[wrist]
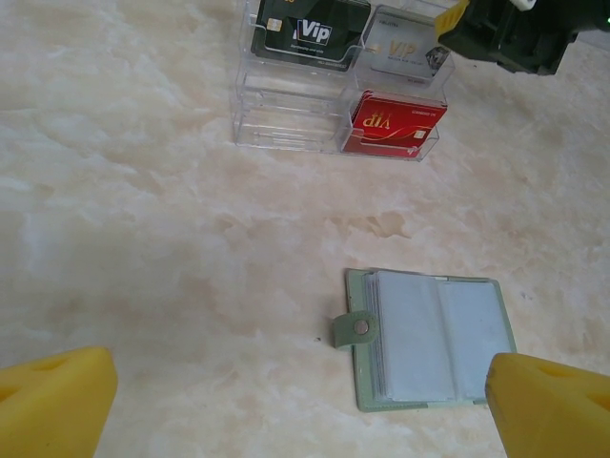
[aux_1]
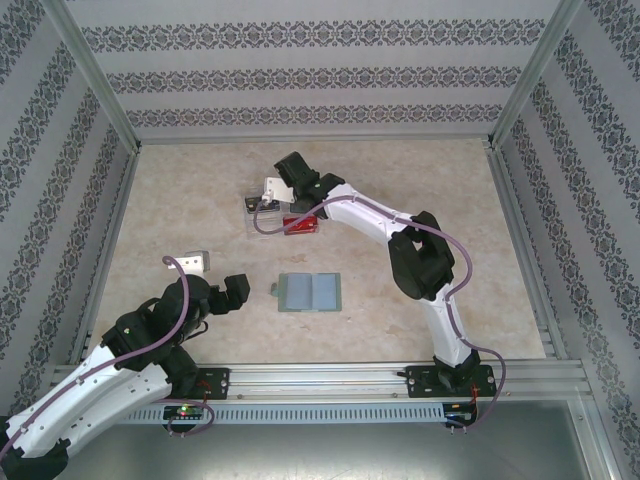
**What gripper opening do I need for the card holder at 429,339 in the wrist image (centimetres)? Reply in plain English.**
I'd estimate 10.3 cm.

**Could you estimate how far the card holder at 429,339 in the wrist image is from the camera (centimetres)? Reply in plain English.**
Close to 29.5 cm.

